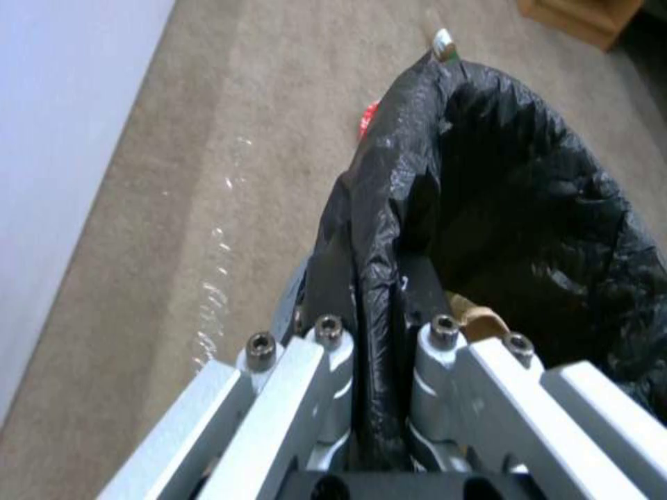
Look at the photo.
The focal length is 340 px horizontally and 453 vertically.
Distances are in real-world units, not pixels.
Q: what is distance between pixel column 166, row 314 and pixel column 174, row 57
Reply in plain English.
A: Somewhere around 43.2 cm.
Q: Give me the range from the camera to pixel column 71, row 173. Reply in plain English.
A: Roughly 45.6 cm from the viewpoint.
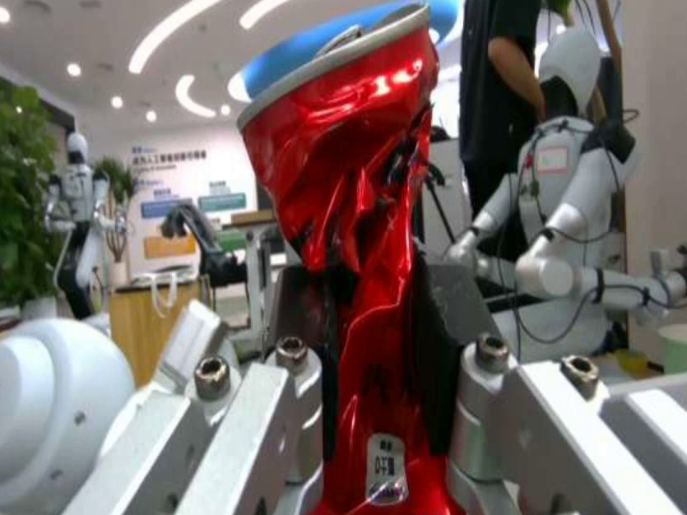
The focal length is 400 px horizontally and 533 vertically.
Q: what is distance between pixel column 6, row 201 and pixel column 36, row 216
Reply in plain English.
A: Somewhere around 27.2 cm.
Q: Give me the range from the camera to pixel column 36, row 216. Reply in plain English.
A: Roughly 251.1 cm from the viewpoint.
